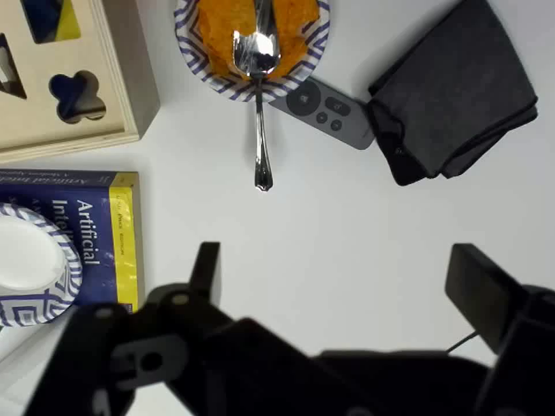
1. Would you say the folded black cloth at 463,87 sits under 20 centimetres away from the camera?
No
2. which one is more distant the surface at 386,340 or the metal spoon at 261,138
The surface at 386,340
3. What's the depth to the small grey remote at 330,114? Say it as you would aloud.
Forty-nine centimetres
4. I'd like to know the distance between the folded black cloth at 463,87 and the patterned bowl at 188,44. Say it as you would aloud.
Thirty centimetres
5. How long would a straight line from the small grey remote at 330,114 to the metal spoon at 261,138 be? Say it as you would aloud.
Nine centimetres
